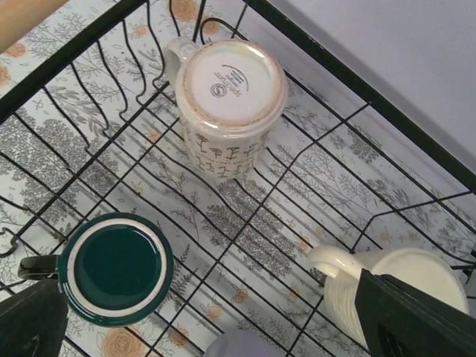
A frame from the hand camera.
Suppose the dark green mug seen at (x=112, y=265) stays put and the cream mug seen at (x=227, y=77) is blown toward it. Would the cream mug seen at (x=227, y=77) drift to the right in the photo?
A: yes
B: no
B
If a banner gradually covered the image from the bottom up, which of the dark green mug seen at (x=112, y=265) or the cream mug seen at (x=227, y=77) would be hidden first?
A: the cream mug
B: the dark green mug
B
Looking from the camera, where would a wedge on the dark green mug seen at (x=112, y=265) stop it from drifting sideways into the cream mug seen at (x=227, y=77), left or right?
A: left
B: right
B
